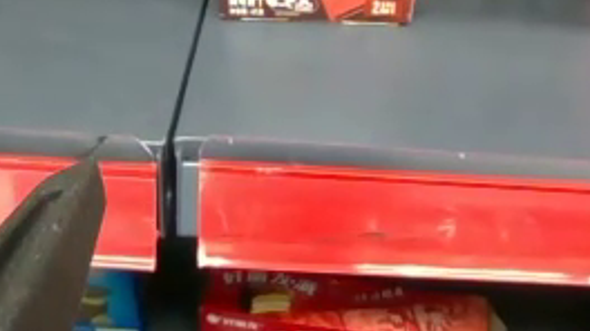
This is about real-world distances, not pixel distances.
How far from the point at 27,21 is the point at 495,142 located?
0.627ft

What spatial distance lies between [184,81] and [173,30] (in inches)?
1.47

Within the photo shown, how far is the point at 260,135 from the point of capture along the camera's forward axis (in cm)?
25.1

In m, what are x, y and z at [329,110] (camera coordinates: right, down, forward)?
(0.012, -0.019, 0.264)

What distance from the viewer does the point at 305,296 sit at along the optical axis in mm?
560

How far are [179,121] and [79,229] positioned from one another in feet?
0.489

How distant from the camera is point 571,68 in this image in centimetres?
30.1

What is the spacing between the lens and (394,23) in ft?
1.043

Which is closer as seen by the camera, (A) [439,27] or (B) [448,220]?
(B) [448,220]

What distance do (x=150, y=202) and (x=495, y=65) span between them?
0.490 ft

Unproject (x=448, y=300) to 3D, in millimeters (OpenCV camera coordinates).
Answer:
(118, 105, 556)

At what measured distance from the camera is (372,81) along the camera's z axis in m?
0.282

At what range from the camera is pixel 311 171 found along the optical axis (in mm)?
244

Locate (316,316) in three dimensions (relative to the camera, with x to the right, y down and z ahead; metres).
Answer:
(0.016, 0.115, 0.547)

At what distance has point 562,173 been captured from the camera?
0.818 ft

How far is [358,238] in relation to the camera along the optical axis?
0.821ft

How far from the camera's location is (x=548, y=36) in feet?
1.048

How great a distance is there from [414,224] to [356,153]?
1.25 inches

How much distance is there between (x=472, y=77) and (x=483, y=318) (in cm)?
30.6
